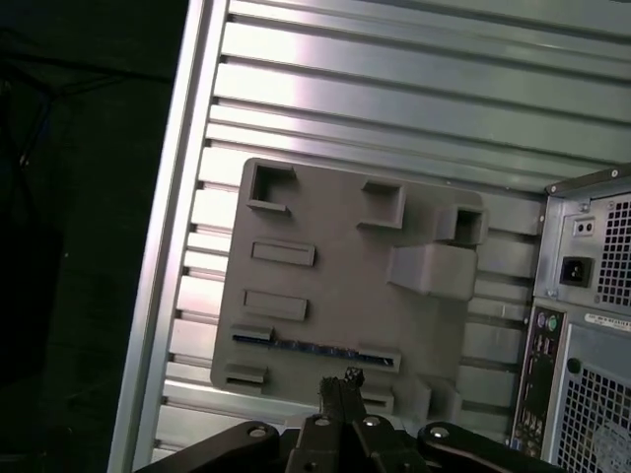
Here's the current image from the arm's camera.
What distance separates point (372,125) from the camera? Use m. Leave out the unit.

0.358

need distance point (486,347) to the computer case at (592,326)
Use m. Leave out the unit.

0.098

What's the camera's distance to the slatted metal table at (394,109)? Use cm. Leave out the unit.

35.8

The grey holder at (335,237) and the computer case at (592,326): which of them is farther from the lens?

grey holder

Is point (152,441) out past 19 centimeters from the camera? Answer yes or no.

Yes.

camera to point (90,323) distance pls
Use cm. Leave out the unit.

116.5

